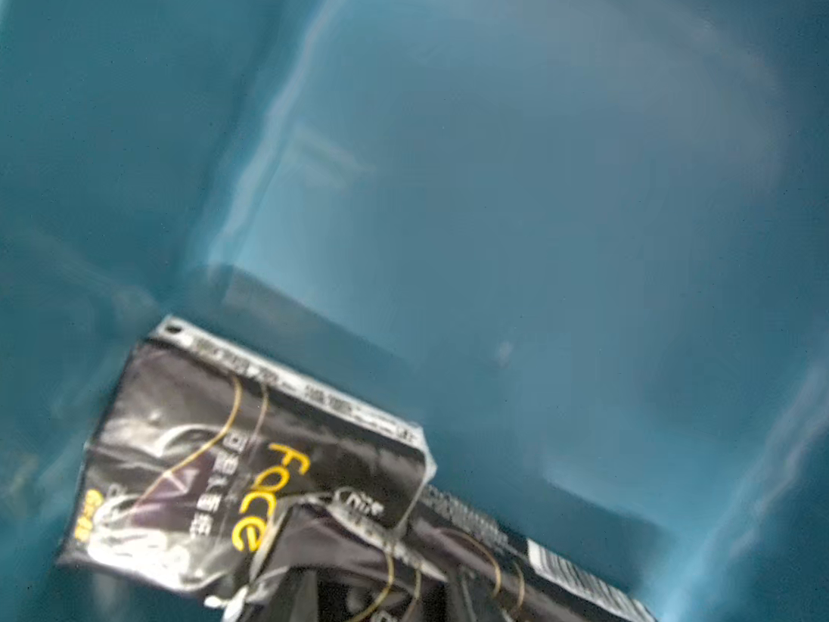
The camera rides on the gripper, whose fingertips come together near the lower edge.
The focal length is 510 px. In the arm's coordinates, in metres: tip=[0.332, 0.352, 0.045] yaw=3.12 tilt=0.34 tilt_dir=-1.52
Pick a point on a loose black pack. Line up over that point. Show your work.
Loose black pack: at (194, 471)
Spot straight below the gripper: (362, 611)
Gap right in the image: about -0.033 m
Gap up in the image: about 0.022 m
Image right, in the arm's axes = (cos(yaw), sin(yaw)) = (cos(3.12), sin(3.12)) = (-1.000, 0.022)
Image up, in the arm's axes = (-sin(yaw), cos(yaw)) = (-0.022, -1.000)
Move = gap right * image right + gap up * image up = -0.033 * (-1.000, 0.022) + 0.022 * (-0.022, -1.000) = (0.033, -0.023) m
New position = tip + move = (0.332, 0.352) + (0.033, -0.023) = (0.365, 0.329) m
Length of the move = sqrt(0.033^2 + (-0.023)^2) = 0.040 m
Lined up before moving (within 0.02 m)? 0.040 >= 0.02, so no
